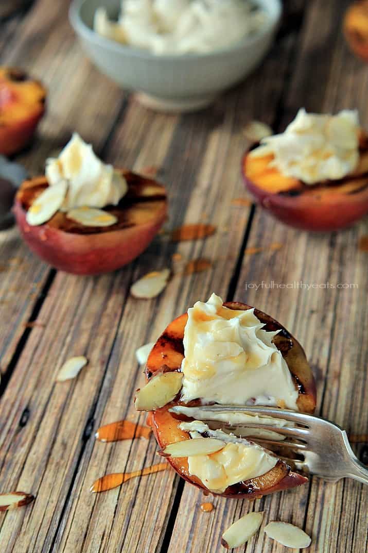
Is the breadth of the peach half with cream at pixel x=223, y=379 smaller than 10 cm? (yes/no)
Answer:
yes
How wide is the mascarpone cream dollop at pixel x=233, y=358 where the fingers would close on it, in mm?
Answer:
39 mm
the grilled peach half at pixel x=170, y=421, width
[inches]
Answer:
2.4 in
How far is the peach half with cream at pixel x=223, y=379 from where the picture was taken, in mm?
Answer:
340 mm
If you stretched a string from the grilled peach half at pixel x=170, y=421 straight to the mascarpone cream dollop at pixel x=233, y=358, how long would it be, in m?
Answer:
0.031 m
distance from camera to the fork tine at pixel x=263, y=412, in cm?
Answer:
33.8 cm
